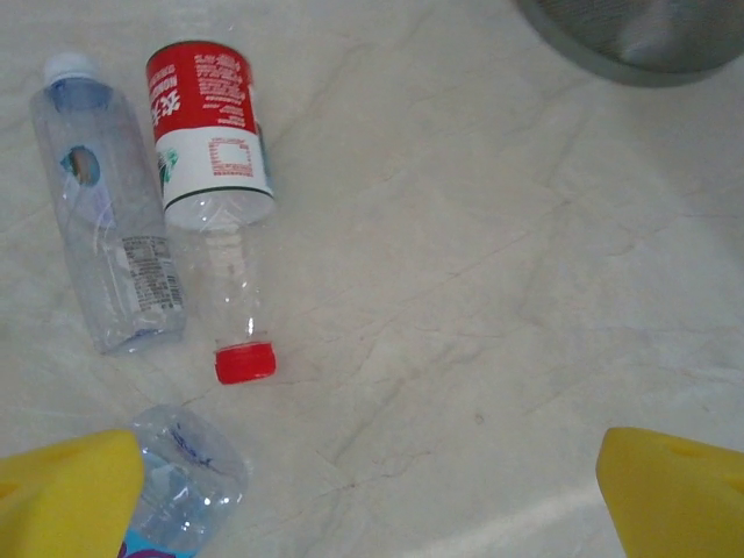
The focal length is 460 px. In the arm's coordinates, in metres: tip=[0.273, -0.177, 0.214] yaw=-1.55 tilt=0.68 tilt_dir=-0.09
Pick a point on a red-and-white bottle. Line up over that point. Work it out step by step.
Red-and-white bottle: pixel (209, 134)
Where the gripper would land: (340, 406)
Error right in the image: about -0.073 m
Error up in the image: about 0.145 m
Image right, in the arm's axes = (cos(yaw), sin(yaw)) = (cos(-1.55), sin(-1.55)) = (0.021, -1.000)
Image up, in the arm's axes = (-sin(yaw), cos(yaw)) = (1.000, 0.021)
Move = error right * image right + error up * image up = -0.073 * (0.021, -1.000) + 0.145 * (1.000, 0.021) = (0.143, 0.076) m
Target = tip + move = (0.273, -0.177) + (0.143, 0.076) = (0.416, -0.101) m
Distance to move = sqrt(0.143^2 + 0.076^2) = 0.162 m
Lined up already (within 0.02 m)? 0.162 >= 0.02, so no
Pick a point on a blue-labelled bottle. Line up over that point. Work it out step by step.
Blue-labelled bottle: pixel (179, 481)
Where the gripper would land: (340, 406)
Error right in the image: about -0.079 m
Error up in the image: about -0.032 m
Image right, in the arm's axes = (cos(yaw), sin(yaw)) = (cos(-1.55), sin(-1.55)) = (0.021, -1.000)
Image up, in the arm's axes = (-sin(yaw), cos(yaw)) = (1.000, 0.021)
Move = error right * image right + error up * image up = -0.079 * (0.021, -1.000) + (-0.032) * (1.000, 0.021) = (-0.034, 0.078) m
Target = tip + move = (0.273, -0.177) + (-0.034, 0.078) = (0.239, -0.099) m
Distance to move = sqrt((-0.034)^2 + 0.078^2) = 0.085 m
Lined up already (within 0.02 m)? 0.085 >= 0.02, so no
